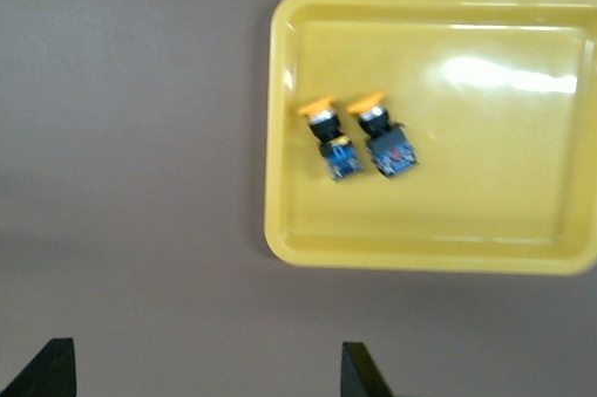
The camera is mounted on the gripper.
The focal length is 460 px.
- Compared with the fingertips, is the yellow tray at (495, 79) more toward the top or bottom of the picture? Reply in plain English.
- The yellow tray at (495, 79) is nearer the top of the picture than the fingertips.
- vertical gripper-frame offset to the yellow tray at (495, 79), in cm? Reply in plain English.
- Go 13.3 cm up.
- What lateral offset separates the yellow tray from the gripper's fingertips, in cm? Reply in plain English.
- 26.4 cm right, more or less.
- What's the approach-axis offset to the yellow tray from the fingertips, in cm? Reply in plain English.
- Close to 29.6 cm.
